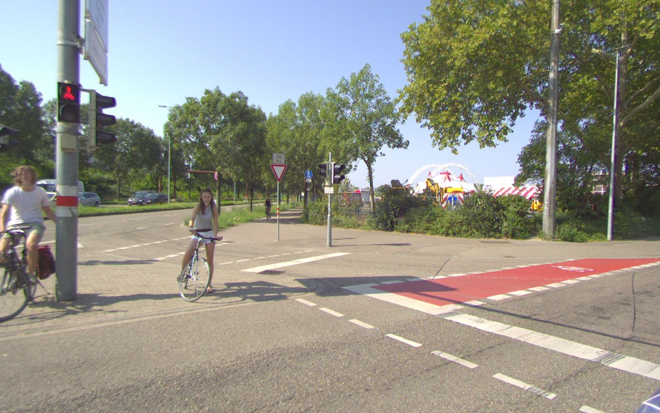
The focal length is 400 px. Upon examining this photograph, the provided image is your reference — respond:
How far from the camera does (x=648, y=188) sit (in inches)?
927

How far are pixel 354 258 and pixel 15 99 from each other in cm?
4066

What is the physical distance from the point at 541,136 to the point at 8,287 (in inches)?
832

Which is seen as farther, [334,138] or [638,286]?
[334,138]

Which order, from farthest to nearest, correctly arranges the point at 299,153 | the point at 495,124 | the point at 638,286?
the point at 299,153 → the point at 495,124 → the point at 638,286

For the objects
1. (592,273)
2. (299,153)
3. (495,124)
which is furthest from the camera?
(299,153)

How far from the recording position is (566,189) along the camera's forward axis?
1950 cm

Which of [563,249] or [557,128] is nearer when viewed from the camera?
[563,249]

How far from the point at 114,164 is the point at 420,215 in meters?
55.1

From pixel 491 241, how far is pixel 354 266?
29.2ft

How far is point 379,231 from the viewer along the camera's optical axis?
1966 centimetres

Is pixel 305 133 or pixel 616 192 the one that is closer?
pixel 616 192

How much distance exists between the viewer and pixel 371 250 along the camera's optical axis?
45.1ft

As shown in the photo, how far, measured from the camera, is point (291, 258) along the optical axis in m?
11.0

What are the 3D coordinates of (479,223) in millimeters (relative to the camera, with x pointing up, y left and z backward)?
(-758, -6848, -17955)

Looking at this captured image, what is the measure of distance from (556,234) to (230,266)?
1444cm

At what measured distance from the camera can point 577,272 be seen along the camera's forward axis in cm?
923

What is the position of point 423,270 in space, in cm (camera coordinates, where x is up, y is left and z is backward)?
(-147, -227, -949)

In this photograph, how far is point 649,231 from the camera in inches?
808

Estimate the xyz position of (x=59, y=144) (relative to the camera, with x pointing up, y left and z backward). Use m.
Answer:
(6.85, 31.08, -46.10)

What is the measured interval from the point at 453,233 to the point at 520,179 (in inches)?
236

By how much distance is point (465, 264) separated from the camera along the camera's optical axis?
10636 mm

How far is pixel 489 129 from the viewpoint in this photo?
19184 mm
